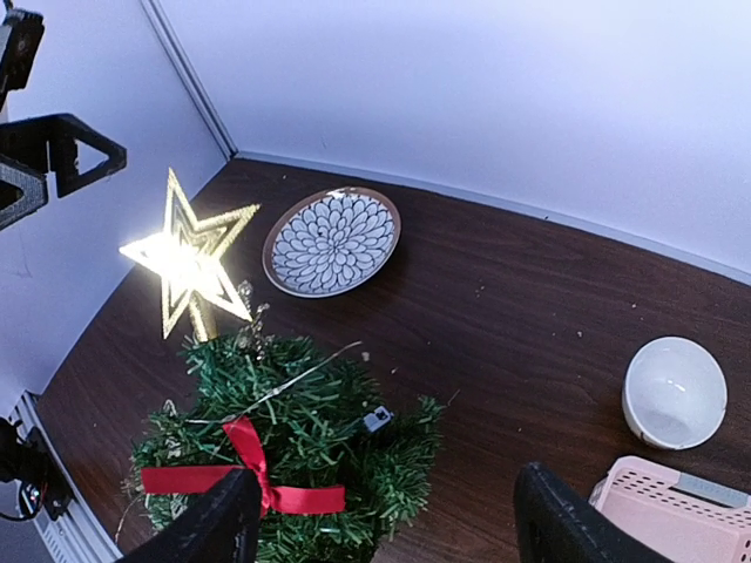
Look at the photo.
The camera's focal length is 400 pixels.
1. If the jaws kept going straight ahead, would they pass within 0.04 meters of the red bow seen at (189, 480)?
No
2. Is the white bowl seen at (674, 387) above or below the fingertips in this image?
Above
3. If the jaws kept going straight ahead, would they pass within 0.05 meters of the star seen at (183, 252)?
No
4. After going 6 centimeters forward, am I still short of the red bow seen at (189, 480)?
No
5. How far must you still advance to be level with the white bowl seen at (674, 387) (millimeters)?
Roughly 198 millimeters
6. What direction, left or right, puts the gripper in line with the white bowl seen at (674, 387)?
Right
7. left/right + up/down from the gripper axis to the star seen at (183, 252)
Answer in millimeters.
105 millimeters left; 23 millimeters up
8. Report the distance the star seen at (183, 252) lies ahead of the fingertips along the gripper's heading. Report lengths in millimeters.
Roughly 116 millimeters
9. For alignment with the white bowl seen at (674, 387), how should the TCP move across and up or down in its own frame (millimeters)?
310 millimeters right; 153 millimeters down
